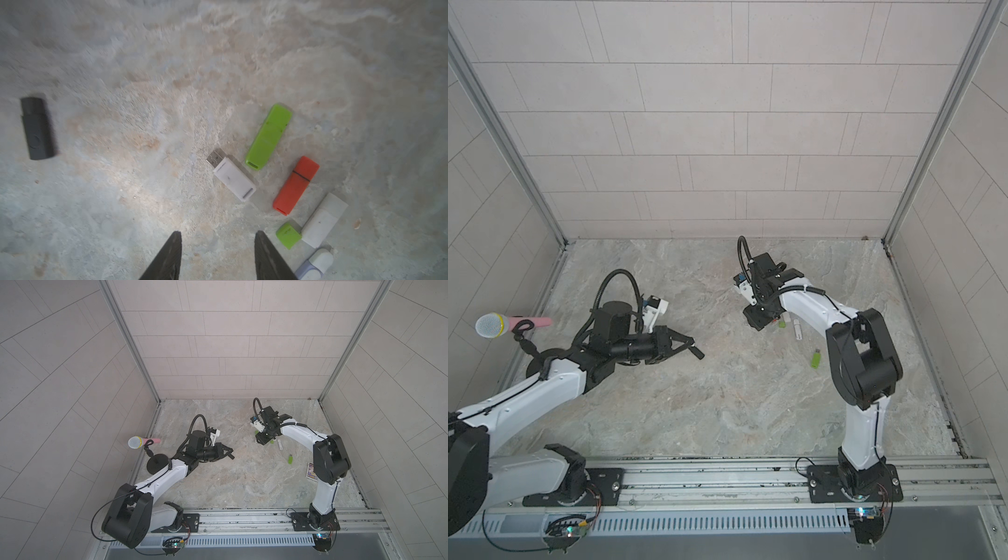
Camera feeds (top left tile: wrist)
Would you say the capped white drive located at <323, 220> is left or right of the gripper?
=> Right, no doubt.
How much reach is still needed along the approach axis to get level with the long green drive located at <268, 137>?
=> About 7.2 cm along the axis.
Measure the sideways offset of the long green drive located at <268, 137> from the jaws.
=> Probably 4.6 cm to the right.
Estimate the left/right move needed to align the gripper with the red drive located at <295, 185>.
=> 7.4 cm to the right, roughly.
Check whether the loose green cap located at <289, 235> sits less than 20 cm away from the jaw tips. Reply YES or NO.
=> YES
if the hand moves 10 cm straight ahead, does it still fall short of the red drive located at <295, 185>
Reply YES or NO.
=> NO
